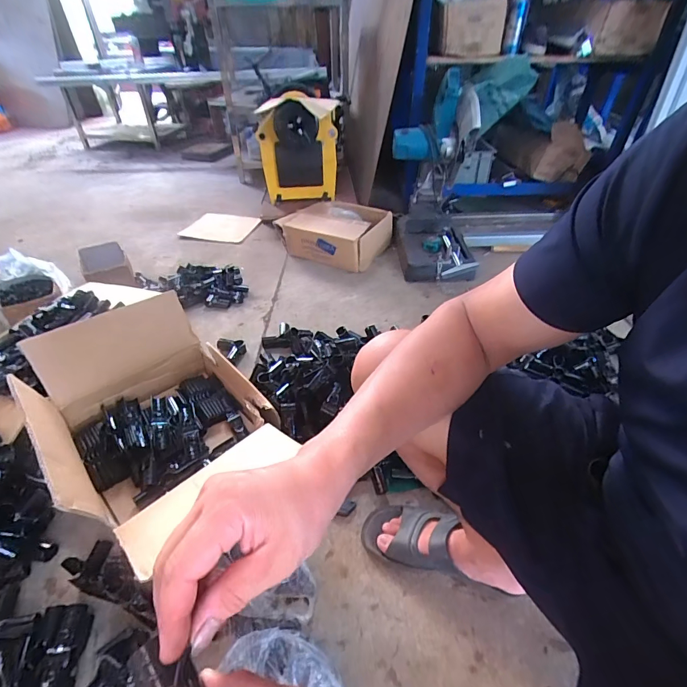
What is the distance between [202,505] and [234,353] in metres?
0.853

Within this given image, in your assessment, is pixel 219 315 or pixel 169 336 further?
pixel 219 315

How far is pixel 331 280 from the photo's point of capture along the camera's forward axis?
137.0cm

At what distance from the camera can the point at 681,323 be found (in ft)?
0.788

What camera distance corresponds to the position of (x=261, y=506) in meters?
0.245

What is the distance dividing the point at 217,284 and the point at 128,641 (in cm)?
99.1

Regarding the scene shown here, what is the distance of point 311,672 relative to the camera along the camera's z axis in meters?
0.533

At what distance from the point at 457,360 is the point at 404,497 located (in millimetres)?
476

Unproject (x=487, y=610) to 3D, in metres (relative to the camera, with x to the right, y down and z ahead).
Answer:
(0.236, 0.439, 0.637)

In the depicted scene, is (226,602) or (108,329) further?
(108,329)

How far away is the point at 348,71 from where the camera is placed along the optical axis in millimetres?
2137

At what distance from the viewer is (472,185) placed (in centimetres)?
183.8

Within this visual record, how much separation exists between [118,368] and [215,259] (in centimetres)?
80.4

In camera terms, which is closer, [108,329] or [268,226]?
[108,329]

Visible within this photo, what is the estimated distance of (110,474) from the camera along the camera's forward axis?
2.412 feet

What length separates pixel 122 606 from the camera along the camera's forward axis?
61.5 centimetres

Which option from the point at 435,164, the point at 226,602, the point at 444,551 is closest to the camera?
the point at 226,602

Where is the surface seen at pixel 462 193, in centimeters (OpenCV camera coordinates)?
(55.9, -70.9, 182.6)

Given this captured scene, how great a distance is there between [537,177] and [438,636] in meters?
2.017

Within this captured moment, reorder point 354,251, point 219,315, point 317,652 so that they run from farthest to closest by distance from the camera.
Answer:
1. point 354,251
2. point 219,315
3. point 317,652

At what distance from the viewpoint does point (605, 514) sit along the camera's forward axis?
0.397m

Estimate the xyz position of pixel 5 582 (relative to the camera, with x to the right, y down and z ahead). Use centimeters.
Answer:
(-58.2, 41.1, 66.8)

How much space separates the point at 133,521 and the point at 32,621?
22.6 cm
